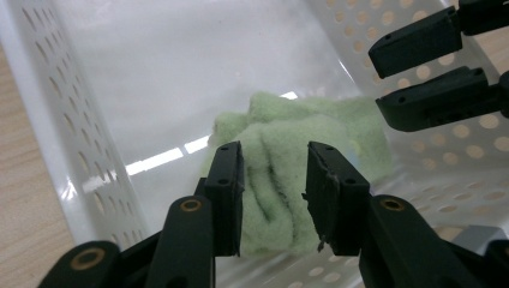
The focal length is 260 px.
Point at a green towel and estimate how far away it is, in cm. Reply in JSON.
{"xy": [269, 157], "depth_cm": 10.4}
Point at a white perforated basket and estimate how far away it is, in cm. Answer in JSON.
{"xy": [131, 69], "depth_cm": 17.5}
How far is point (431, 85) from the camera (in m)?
0.10
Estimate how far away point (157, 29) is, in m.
0.19
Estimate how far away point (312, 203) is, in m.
0.09
